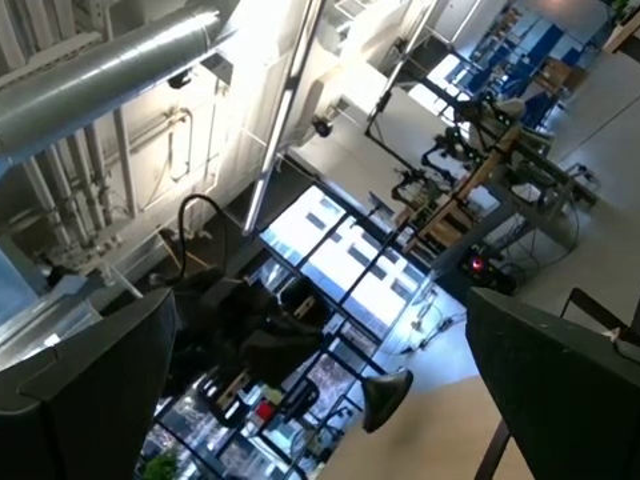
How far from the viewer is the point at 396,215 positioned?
4.86 meters

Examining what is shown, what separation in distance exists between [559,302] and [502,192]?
976mm

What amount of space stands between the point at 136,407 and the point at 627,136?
4594 millimetres

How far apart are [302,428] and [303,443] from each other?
0.421 feet

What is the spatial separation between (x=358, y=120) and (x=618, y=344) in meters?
5.17

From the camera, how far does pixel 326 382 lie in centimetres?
423.6

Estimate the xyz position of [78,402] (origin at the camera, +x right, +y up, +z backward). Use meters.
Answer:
(-0.036, -0.024, -0.062)

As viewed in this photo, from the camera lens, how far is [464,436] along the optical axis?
31.1 cm

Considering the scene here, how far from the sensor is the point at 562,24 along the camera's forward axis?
4847 mm

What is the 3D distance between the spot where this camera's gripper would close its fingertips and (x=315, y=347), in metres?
0.32

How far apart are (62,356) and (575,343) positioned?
8.7 cm

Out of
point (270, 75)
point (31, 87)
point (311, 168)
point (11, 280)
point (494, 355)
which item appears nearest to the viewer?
point (494, 355)

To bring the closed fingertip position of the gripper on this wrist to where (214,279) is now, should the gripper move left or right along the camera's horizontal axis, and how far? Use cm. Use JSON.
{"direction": "left", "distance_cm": 13.1}

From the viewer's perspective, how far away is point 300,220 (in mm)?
5024

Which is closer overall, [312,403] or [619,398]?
[619,398]

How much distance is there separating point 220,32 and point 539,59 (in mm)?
3898

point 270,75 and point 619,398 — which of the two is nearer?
point 619,398

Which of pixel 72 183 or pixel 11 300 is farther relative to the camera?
pixel 72 183

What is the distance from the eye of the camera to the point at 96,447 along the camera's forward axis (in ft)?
0.22

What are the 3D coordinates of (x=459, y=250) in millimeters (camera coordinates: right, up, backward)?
(1107, -79, -3560)

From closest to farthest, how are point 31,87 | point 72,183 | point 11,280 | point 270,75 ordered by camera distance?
point 31,87
point 11,280
point 72,183
point 270,75

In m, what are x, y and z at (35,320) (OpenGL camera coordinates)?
(-2.265, -0.642, -3.271)

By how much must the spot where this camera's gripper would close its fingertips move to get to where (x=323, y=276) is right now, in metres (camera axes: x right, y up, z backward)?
(0.024, -0.393, -4.804)

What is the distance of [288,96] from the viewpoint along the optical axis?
388.1cm

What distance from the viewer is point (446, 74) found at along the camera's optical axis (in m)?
5.03

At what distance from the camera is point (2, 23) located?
189.4 centimetres

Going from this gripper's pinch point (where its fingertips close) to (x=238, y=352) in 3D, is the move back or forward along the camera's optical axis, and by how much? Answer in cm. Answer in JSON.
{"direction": "forward", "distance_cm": 34.2}
